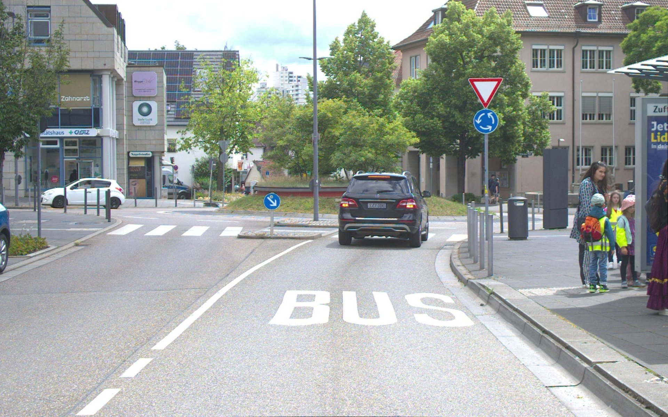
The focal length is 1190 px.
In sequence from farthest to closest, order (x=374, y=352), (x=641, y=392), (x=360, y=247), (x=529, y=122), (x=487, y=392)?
(x=529, y=122) → (x=360, y=247) → (x=374, y=352) → (x=487, y=392) → (x=641, y=392)

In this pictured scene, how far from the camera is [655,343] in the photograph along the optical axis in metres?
10.2

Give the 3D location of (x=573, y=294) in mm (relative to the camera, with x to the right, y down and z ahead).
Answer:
(2983, 1109, 14728)

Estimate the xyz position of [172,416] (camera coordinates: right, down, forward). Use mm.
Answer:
(-1052, 1390, 7862)

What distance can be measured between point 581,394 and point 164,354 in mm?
3725

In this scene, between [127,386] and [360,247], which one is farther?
[360,247]

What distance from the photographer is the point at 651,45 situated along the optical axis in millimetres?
74193

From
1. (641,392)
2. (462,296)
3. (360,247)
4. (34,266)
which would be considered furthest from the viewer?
(360,247)

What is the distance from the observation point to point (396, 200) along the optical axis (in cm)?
2679

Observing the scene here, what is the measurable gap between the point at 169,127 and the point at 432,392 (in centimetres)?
6932

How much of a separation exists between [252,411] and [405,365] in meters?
2.40

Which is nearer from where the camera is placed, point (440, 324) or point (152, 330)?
point (152, 330)

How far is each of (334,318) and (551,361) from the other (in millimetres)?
3548

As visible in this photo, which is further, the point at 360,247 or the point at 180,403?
the point at 360,247

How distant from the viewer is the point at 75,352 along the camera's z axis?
427 inches

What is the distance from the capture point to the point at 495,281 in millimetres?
17403

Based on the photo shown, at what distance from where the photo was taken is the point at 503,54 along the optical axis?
2907 inches

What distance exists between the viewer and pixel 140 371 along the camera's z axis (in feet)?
31.6

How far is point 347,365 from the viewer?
10036mm

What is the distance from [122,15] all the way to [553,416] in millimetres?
61090

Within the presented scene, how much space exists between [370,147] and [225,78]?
31.2 meters

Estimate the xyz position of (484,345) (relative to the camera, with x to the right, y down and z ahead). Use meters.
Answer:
(1.48, 1.36, 11.54)

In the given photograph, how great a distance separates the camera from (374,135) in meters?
49.2
